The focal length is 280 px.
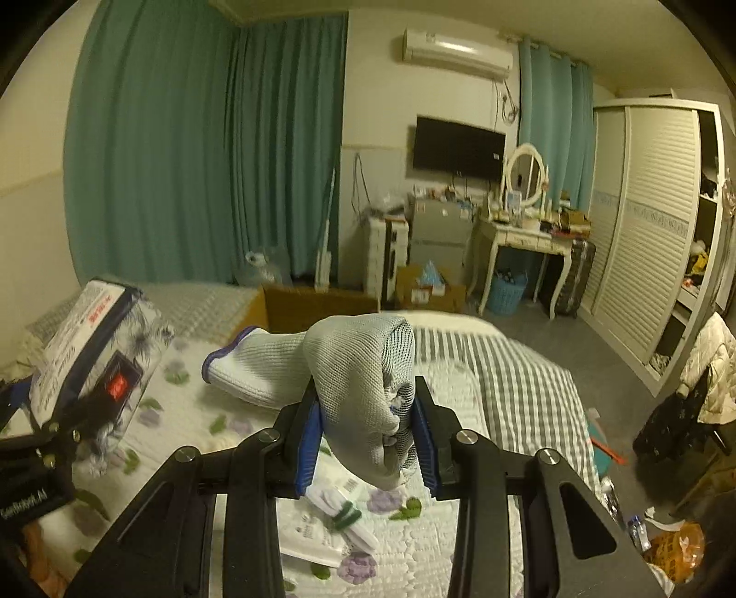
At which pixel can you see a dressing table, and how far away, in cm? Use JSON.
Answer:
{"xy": [525, 235], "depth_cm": 177.1}

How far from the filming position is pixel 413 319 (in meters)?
0.730

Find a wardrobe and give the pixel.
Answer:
[653, 230]

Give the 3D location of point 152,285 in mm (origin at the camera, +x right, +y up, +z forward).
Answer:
(-713, 77, 743)

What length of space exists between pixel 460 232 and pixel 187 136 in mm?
1973

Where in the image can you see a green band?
[344, 515]

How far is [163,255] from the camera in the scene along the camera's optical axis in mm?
1304

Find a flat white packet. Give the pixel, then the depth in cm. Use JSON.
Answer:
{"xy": [307, 534], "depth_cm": 21.6}

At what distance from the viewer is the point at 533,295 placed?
2.371 meters

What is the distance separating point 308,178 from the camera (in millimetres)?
2099

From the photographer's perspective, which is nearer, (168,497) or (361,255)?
(168,497)

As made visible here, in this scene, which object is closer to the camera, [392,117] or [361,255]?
[392,117]

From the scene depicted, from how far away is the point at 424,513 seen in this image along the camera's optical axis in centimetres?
28.2

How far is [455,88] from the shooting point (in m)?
1.658

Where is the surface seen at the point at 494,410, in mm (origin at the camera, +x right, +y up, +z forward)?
(206, -165, 407)

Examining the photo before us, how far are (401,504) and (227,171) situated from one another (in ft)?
7.948

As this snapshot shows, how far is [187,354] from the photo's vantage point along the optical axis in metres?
0.471

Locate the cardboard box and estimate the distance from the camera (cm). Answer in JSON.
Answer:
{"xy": [312, 306], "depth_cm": 51.8}

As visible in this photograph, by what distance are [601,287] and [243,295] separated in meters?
2.633

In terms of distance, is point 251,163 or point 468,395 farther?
point 251,163

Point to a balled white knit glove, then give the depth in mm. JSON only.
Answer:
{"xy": [358, 382], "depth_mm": 94}

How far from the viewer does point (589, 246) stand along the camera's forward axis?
1.765 metres

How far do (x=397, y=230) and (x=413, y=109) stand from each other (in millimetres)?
1032
